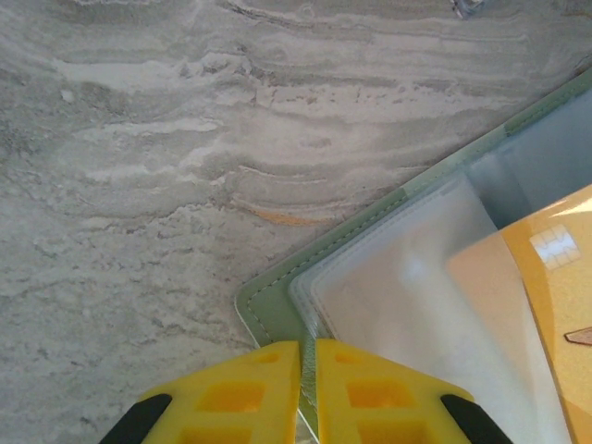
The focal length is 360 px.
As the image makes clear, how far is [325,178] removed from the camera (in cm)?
10.2

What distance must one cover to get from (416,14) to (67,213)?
4.55 inches

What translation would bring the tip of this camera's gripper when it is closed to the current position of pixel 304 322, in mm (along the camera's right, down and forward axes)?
(0, -9, 1)

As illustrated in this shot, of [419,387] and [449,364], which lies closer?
[419,387]

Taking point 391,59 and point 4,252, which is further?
point 391,59

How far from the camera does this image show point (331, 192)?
0.102 metres

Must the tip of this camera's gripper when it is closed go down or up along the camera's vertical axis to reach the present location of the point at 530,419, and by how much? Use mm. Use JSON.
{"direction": "down", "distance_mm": 24}

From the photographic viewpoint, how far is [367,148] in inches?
4.20

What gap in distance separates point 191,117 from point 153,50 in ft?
0.062

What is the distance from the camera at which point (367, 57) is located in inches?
4.27

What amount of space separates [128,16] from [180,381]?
86 mm

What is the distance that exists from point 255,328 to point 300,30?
0.083 m

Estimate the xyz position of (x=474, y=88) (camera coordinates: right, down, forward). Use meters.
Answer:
(0.058, -0.045, 0.120)

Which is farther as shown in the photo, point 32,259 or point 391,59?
point 391,59

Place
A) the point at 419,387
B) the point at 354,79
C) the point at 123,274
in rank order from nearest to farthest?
the point at 419,387 → the point at 123,274 → the point at 354,79

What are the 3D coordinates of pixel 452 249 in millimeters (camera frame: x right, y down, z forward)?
(43, 8, 102)

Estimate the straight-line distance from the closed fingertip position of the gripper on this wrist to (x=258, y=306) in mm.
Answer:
18

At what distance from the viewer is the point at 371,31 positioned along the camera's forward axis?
10.9 centimetres

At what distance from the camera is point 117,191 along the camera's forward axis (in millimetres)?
86

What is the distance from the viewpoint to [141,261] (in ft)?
0.286

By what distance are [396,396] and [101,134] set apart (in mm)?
87

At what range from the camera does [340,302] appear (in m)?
0.095

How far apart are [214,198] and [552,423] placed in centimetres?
12.0

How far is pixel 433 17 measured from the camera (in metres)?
0.116

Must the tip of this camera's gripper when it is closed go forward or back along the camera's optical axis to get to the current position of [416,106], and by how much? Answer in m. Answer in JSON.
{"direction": "forward", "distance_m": 0.020}

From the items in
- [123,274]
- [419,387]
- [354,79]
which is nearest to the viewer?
[419,387]

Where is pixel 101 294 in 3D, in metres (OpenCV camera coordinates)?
(-0.046, 0.017, 0.084)
